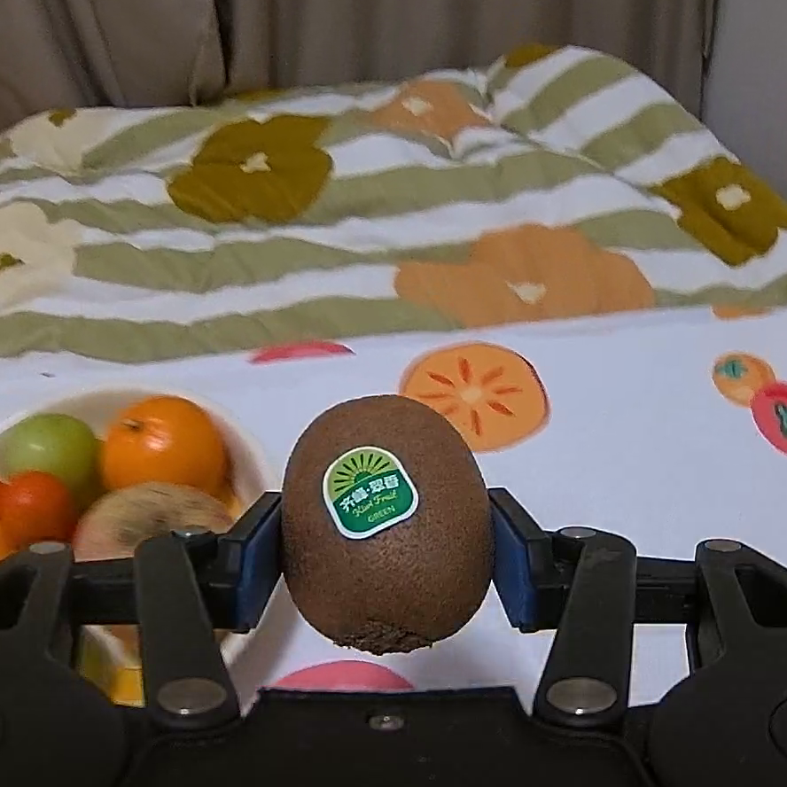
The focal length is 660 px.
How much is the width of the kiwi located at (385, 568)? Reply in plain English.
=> roughly 4.3 cm
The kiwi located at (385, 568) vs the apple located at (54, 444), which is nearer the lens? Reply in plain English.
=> The kiwi, it seems.
